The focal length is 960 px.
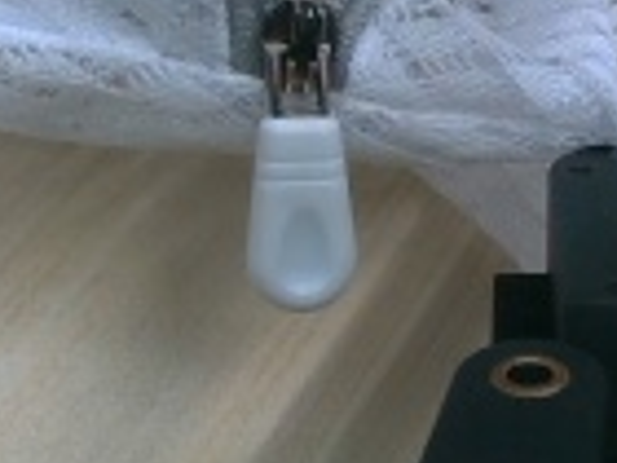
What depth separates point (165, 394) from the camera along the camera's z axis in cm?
12.9

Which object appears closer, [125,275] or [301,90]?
[301,90]

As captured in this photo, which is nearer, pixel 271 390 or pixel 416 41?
pixel 416 41

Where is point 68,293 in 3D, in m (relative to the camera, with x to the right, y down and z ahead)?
(-0.029, 0.008, 0.135)

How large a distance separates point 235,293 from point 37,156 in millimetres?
34

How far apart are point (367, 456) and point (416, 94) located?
0.164 feet

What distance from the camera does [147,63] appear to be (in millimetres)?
88

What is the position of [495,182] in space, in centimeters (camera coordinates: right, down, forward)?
(2.2, -0.6, 11.0)

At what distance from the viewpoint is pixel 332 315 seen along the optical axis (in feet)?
0.43

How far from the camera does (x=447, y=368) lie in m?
0.13

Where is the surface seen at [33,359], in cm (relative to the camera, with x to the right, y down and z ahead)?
(-3.3, 1.5, 13.2)

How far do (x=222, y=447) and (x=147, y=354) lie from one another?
0.02m

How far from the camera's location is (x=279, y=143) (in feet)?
0.27

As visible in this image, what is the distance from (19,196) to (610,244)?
88 mm

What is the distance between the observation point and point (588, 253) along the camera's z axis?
0.08m

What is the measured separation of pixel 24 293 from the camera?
13.5cm

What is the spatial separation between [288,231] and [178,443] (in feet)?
0.16

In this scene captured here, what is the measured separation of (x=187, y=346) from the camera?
13.1 centimetres

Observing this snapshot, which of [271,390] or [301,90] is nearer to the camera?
[301,90]

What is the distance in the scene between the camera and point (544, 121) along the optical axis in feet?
0.32

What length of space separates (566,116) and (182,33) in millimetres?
38
